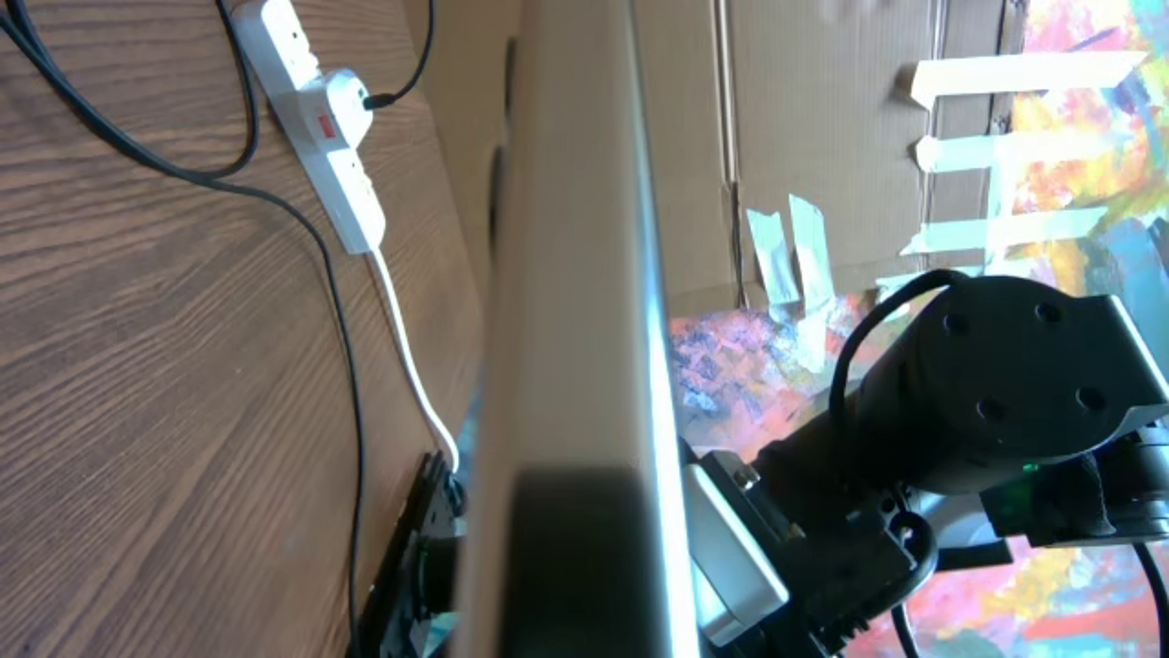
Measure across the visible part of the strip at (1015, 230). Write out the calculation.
True size ≈ 31.3 cm
Edges: (911, 241), (1096, 222)
Apparent size = √((1096 - 911)² + (241 - 222)²) = 186 px
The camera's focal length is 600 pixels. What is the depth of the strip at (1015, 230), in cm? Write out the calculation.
Distance from the camera = focal length × true size / apparent size = 600 × 31.3 / 186 = 101.0 cm
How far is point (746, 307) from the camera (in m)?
1.03
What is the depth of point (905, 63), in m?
0.87
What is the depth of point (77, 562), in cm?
24.5
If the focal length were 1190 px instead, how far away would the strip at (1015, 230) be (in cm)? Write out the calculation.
Distance from the camera = focal length × true size / apparent size = 1190 × 31.3 / 186 = 200.3 cm
